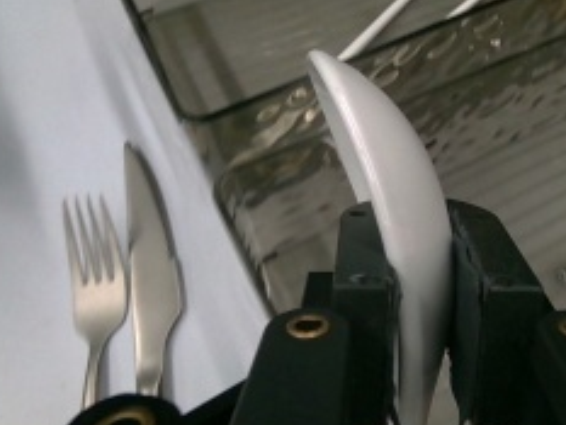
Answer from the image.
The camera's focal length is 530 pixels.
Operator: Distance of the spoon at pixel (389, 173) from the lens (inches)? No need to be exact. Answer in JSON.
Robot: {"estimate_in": 3}
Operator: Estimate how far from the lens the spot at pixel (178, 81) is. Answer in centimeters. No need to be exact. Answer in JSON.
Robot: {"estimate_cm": 31}
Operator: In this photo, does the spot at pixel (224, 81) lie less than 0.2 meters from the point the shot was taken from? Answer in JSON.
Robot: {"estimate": false}
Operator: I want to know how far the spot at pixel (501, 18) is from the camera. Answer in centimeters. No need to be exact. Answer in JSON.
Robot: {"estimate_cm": 22}
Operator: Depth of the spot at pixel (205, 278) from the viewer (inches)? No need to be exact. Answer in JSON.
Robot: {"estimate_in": 10}
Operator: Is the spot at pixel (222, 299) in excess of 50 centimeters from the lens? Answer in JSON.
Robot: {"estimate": false}
